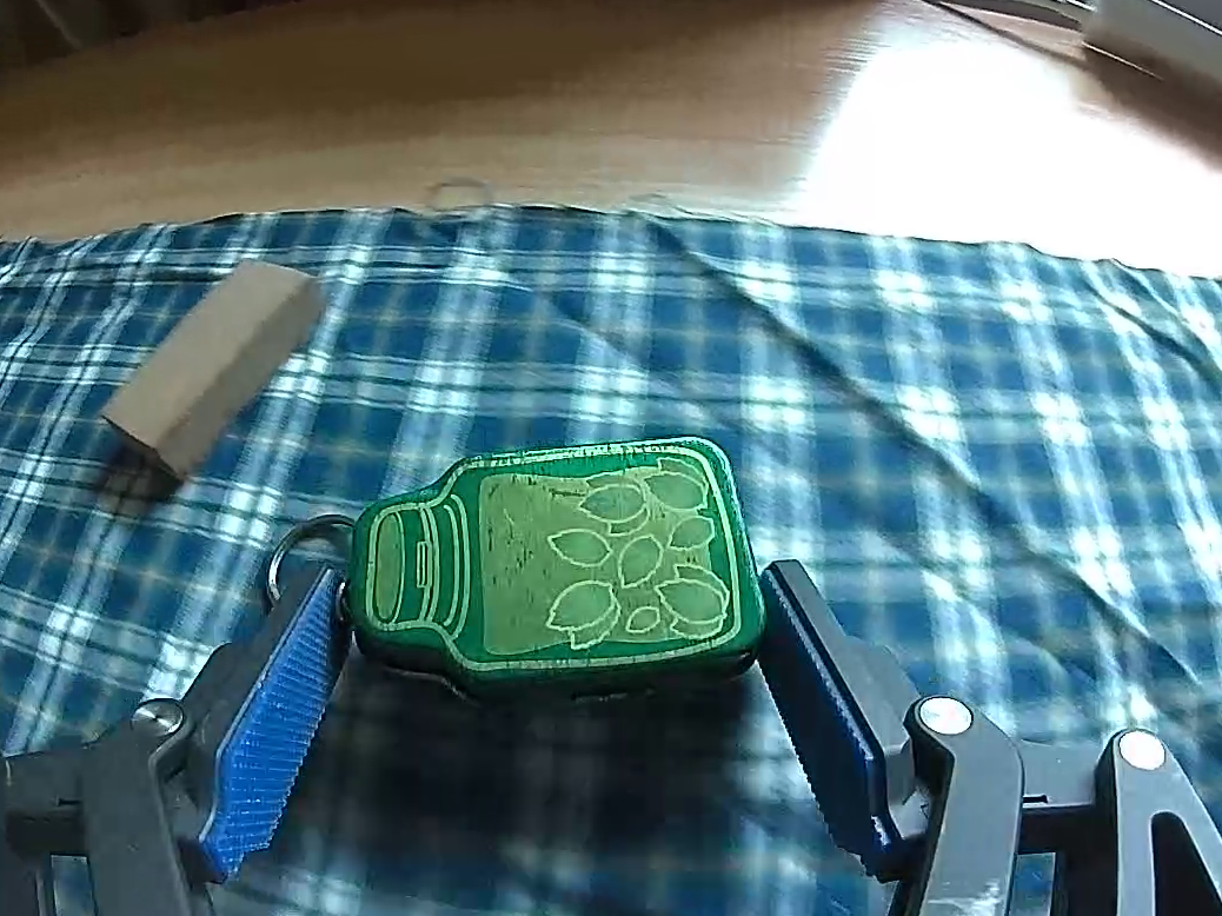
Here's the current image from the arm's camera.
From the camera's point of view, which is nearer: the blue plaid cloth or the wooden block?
the blue plaid cloth

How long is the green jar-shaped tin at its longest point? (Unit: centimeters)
6.4 cm

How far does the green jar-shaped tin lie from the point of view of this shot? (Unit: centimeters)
10.5 cm

